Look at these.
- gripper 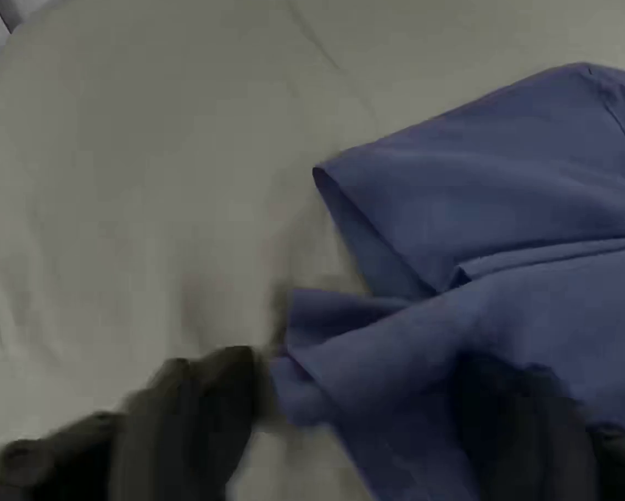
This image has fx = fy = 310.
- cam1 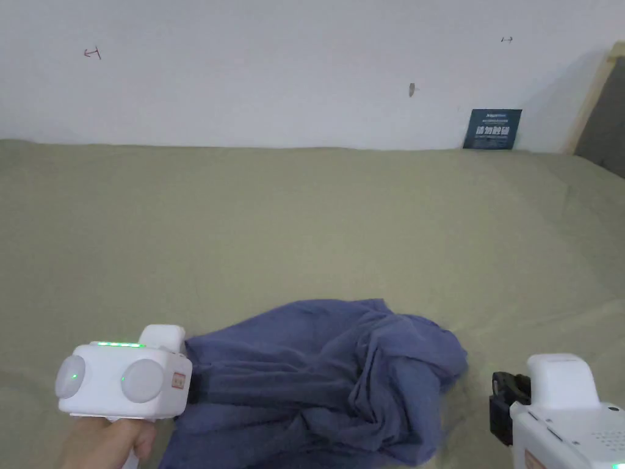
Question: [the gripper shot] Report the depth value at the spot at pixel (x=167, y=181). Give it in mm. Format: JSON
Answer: {"estimate_mm": 179}

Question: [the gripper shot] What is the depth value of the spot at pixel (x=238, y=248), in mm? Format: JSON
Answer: {"estimate_mm": 157}

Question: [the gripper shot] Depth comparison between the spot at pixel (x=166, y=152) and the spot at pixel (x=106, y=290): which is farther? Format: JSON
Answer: {"estimate": "spot at pixel (x=166, y=152)"}

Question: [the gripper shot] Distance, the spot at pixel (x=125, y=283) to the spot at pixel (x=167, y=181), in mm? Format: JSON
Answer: {"estimate_mm": 67}

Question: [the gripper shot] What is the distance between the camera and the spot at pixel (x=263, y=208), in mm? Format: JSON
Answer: {"estimate_mm": 166}

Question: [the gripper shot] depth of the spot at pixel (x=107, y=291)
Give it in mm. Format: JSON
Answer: {"estimate_mm": 152}

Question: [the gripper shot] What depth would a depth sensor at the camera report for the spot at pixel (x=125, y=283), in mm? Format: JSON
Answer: {"estimate_mm": 153}

